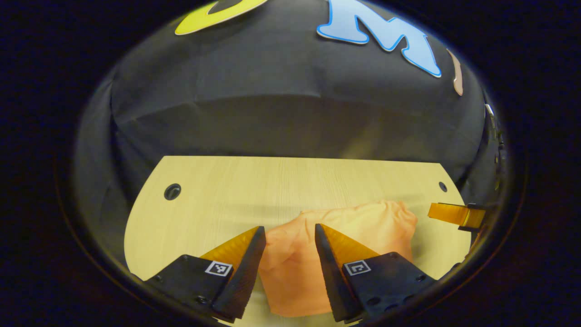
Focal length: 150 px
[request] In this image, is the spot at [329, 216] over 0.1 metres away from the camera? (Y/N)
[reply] Y.
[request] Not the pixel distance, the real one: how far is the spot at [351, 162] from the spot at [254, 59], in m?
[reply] 0.420 metres
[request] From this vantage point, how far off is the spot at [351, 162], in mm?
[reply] 428 millimetres.
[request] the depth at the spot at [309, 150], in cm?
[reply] Close to 38.5 centimetres.
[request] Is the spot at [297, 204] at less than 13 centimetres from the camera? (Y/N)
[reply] N.
